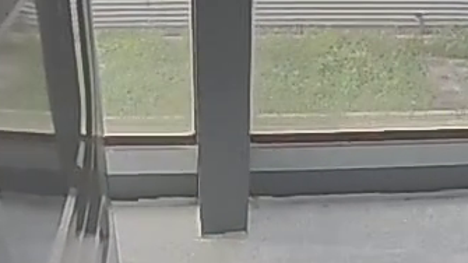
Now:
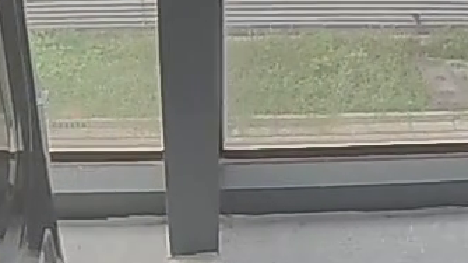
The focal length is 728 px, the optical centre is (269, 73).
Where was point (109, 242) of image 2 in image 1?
[143, 222]
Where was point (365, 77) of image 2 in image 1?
[385, 64]
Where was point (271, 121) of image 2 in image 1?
[279, 117]
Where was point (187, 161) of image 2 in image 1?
[219, 143]
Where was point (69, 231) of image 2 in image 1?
[113, 207]
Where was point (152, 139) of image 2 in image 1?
[180, 124]
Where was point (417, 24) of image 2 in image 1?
[435, 13]
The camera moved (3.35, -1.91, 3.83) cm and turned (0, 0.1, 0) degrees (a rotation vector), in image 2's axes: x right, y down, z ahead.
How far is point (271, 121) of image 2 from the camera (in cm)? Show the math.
Match in image 1: (279, 117)
Lens distortion: small
Without the rotation = (279, 117) rotated by (0, -0.1, 0) degrees = (278, 117)
Parallax in x = 278 − 271 = 7 px, too small to triangulate
Depth by eye ≈ 103.3 cm
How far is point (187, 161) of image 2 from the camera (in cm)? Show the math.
Match in image 1: (219, 143)
Lens distortion: small
Without the rotation = (219, 143) rotated by (0, -0.1, 0) degrees = (218, 143)
Parallax in x = 218 − 187 = 31 px
Pixels from centre = 218 − 269 = -51 px
Depth = (focal length × move right − pixels from centre × move ahead) ÷ parallax = (728 × 3.35 − (-51) × 3.83) ÷ 31 = (2438.8 − (-195.33)) ÷ 31 = 2634.13 ÷ 31 = 85.0 cm
